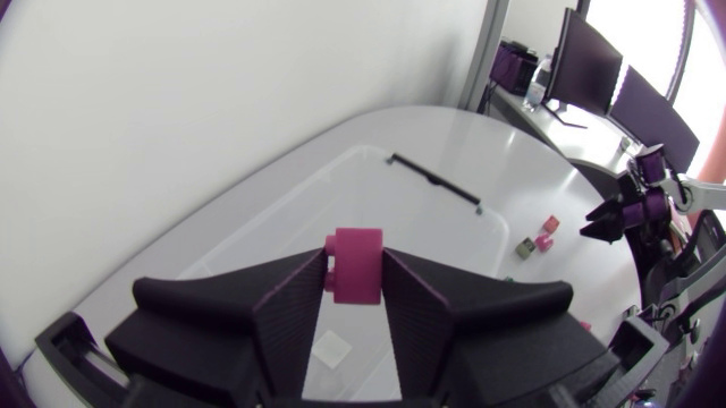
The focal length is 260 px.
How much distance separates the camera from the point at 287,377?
0.180 feet

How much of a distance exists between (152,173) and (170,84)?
142mm

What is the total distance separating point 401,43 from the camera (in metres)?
0.701

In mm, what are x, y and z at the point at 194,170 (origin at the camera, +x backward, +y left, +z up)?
(-382, 271, 25)

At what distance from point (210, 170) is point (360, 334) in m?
0.365

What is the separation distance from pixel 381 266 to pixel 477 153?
621mm

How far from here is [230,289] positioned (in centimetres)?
4.9

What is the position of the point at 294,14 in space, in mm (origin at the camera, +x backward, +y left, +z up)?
(-376, 103, 304)

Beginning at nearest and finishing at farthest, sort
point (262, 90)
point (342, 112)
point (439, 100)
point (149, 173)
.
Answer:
point (149, 173) < point (262, 90) < point (342, 112) < point (439, 100)

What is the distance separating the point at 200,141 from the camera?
1.203 feet

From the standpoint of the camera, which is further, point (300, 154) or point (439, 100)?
point (439, 100)

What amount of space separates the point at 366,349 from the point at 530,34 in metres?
2.056

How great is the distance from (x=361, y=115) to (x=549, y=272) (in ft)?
1.987

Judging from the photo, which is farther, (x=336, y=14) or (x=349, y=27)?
(x=349, y=27)

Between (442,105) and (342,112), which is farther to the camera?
(442,105)

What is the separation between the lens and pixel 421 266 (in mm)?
73

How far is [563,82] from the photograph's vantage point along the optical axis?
2.590 feet

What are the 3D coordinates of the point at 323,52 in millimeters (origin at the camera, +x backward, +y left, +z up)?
(-490, 60, 279)

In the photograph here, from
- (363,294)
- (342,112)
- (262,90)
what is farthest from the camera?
(342,112)

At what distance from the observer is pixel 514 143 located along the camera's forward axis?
27.22 inches

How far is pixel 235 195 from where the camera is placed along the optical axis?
446 millimetres

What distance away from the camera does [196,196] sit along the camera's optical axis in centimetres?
40.9

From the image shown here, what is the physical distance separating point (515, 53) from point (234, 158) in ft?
4.195
